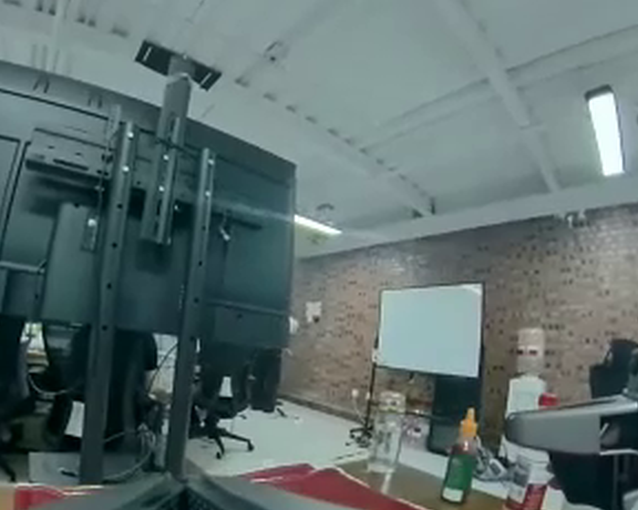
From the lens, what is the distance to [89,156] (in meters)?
0.663

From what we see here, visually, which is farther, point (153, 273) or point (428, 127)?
point (428, 127)

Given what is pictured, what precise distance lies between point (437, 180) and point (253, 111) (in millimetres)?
2512

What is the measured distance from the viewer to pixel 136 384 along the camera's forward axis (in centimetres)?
122.0

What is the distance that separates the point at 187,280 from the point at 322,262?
5.244 m

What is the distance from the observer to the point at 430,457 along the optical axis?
3256mm

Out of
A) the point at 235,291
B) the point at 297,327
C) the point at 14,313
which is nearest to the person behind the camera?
the point at 14,313

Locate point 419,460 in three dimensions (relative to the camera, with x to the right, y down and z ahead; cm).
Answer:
(113.4, 197.6, 315.4)

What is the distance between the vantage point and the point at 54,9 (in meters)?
1.543

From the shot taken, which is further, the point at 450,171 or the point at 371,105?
the point at 450,171

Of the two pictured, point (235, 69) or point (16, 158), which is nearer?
point (16, 158)

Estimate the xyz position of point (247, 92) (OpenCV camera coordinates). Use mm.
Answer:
(-521, -1365, 2682)

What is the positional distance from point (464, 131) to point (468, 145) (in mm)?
248

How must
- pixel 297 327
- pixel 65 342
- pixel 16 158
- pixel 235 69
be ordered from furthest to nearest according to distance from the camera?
pixel 297 327
pixel 235 69
pixel 65 342
pixel 16 158

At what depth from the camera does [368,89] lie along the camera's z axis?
2817 millimetres

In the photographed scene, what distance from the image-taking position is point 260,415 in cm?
408.3

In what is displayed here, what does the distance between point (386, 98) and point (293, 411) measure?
13.267 feet

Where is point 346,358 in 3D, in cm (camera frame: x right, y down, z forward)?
(46.0, 152.2, 506.4)

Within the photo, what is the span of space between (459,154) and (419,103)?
3.162 feet

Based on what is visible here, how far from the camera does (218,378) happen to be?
2551 millimetres

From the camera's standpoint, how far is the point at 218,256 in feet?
3.209

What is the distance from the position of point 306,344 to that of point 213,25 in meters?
4.778

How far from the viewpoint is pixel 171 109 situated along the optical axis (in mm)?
847
